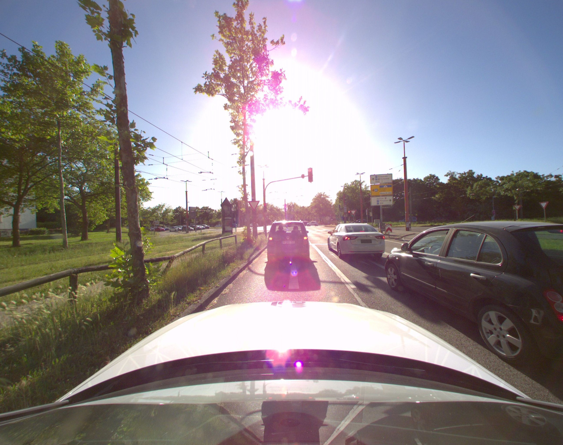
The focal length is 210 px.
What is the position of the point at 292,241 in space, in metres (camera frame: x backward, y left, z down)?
(-8.13, -0.29, 0.75)

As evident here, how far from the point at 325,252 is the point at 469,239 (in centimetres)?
748

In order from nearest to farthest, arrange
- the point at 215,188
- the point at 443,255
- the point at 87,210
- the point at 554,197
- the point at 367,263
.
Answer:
the point at 443,255
the point at 367,263
the point at 215,188
the point at 87,210
the point at 554,197

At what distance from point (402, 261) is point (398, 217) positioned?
72.2 m

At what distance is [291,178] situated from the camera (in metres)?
17.6

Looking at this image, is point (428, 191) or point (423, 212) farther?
point (423, 212)

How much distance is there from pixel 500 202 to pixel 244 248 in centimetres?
7461

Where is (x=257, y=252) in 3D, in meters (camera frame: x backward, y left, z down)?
(-10.01, 1.35, 1.48)

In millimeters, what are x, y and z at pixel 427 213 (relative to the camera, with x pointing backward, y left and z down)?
(-63400, -42680, -2333)

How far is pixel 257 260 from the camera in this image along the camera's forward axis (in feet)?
28.5

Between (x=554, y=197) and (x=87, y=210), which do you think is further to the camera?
(x=554, y=197)

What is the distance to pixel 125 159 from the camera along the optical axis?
142 inches

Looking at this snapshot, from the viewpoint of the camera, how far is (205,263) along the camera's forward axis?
6288 mm

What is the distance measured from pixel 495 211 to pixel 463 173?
15477 mm

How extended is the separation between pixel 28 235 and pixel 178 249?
42.5 m

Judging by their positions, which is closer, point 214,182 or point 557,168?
point 214,182

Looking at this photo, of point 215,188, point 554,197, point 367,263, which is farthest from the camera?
point 554,197

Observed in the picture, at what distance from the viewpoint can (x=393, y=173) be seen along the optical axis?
21.6m

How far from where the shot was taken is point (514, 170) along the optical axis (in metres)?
31.8

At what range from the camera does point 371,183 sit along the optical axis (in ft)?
73.1

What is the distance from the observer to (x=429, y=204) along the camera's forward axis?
58.5m

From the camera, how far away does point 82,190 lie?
27.3m

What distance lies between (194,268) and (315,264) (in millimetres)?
4022
